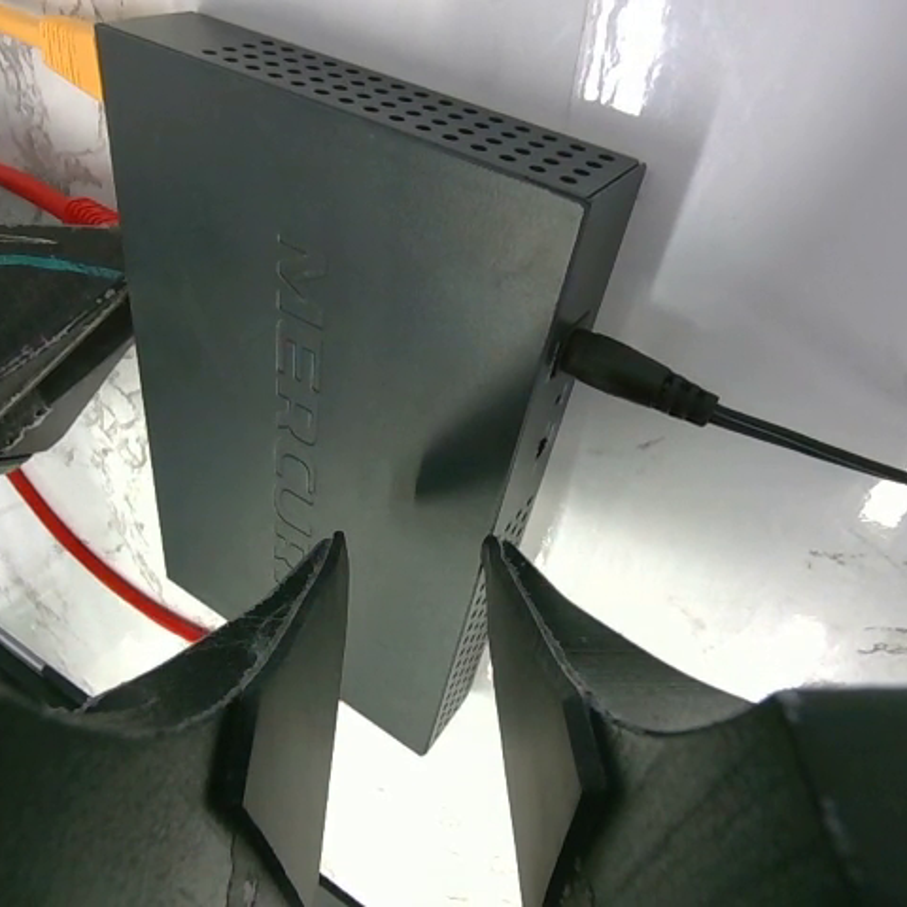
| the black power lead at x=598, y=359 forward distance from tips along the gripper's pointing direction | 1cm |
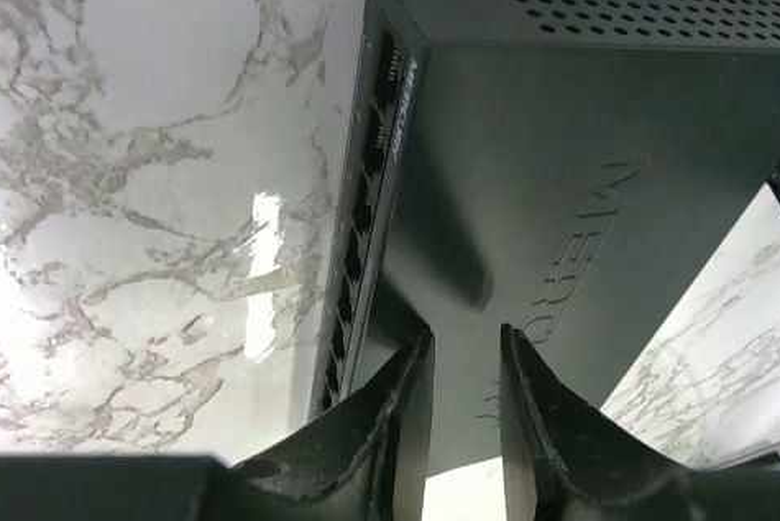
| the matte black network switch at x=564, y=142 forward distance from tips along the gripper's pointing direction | 1cm |
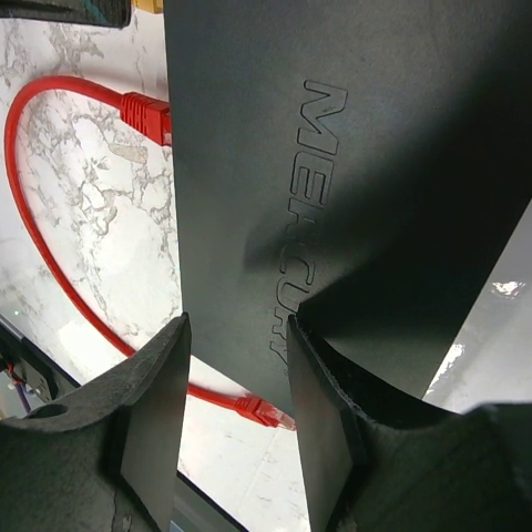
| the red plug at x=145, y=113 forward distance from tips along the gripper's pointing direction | 6cm |
